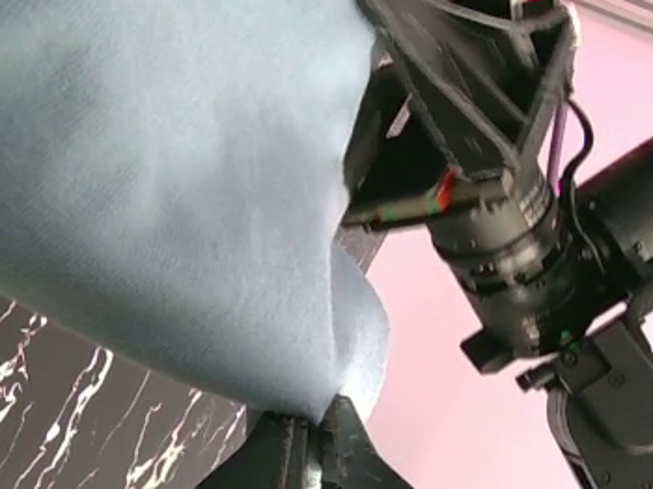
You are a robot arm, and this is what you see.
Assess if the surface at 23,316 is at a larger distance from the camera than the surface at 144,321. (yes/no)
Yes
Assess if the surface at 624,252 is at a larger distance from the camera than the surface at 114,286. (yes/no)
Yes
Assess if the surface at 594,476 is at a larger distance from the camera than the surface at 12,30. (yes/no)
Yes
How far away does the surface at 486,364 sit from the point where this was shot?
14.1 inches
How far does the surface at 594,476 sit from the surface at 144,321?
10.1 inches
Between the surface at 486,364 and the surface at 624,252, how far is it?
3.3 inches
Length of the straight line joining the surface at 23,316 and the surface at 12,30?
4.3 inches
